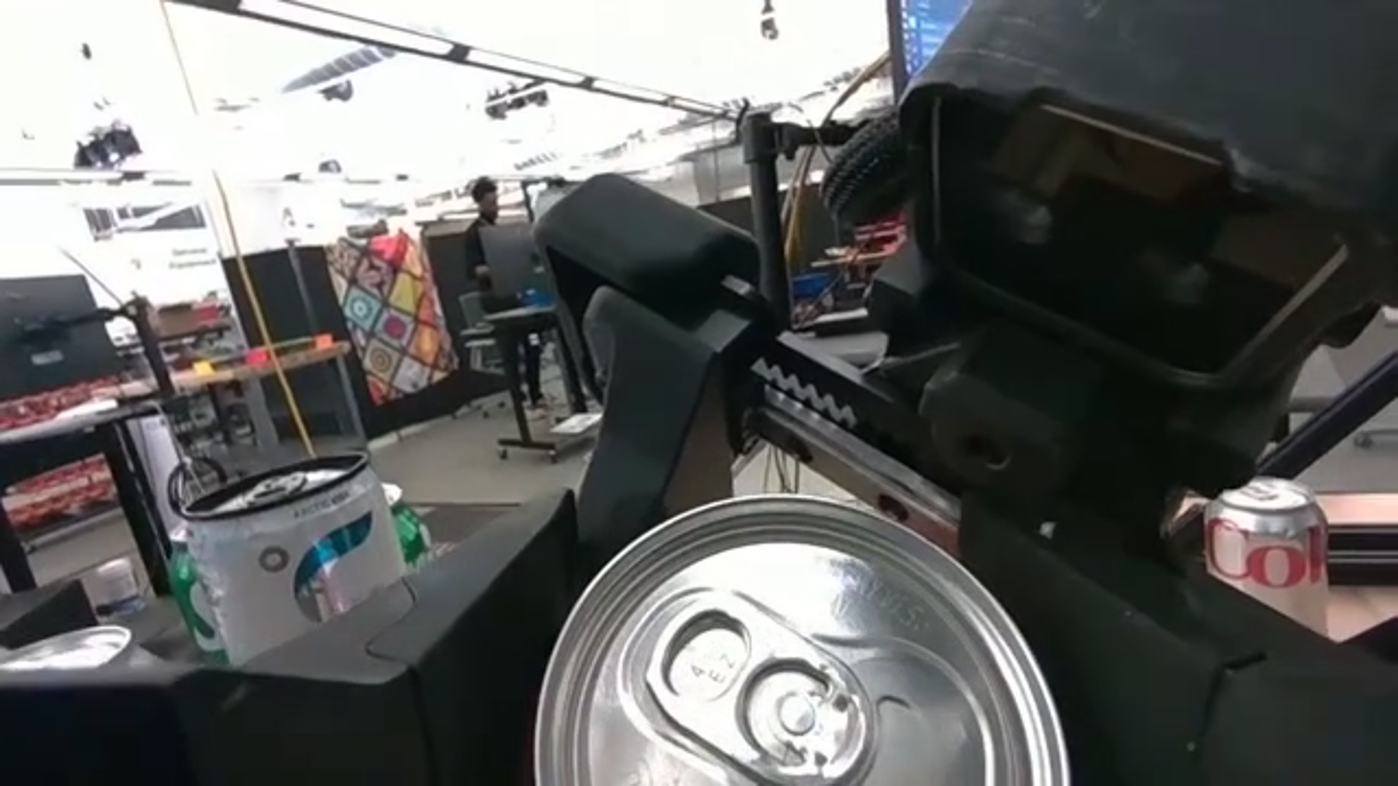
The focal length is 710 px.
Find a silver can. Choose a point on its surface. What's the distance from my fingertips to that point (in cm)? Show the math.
Where the fingertips would meet: pixel (770, 523), depth ≈ 11.0 cm
Silver can: pixel (789, 651), depth ≈ 7.9 cm
Ahead = object depth − fingertip depth = 7.9 − 11.0 = -3.1 cm
Right of the fingertips ≈ -0.1 cm
Down from the fingertips ≈ 0.9 cm
Straight-line distance = √(ahead² + right² + down²) = √((-3.1)² + (-0.1)² + 0.9²) = 3.2 cm
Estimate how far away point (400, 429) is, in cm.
534.5
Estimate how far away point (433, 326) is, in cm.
539.0
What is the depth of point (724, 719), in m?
0.075
